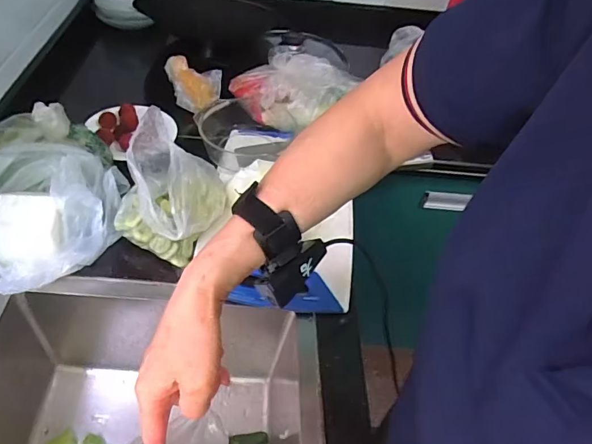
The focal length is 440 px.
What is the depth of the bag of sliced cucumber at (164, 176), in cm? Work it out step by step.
Opposite edges: (127, 152), (219, 223)
Actual size ≈ 15.0 cm
Apparent size = √((219 − 127)² + (223 − 152)²) = 116 px
Depth = focal length × actual size ÷ apparent size = 440 × 15.0 ÷ 116 = 56.9 cm
